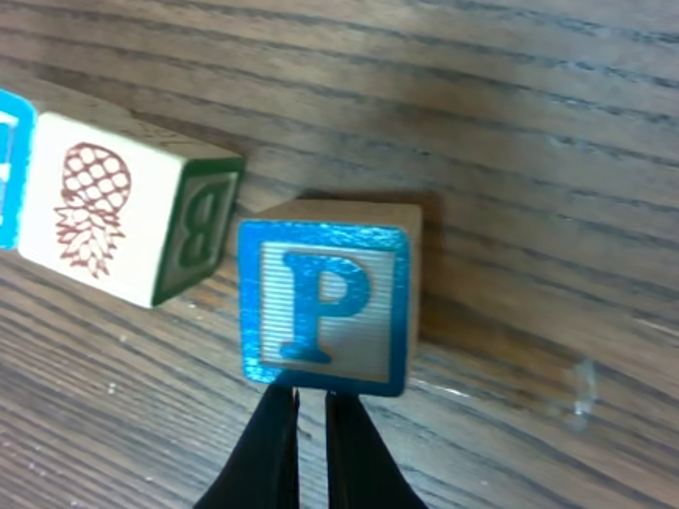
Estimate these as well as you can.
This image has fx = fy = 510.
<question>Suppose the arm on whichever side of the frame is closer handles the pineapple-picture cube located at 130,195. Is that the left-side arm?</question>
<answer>yes</answer>
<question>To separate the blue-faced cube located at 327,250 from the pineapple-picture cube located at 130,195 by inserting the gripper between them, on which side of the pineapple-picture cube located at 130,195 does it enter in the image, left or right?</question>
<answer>right</answer>
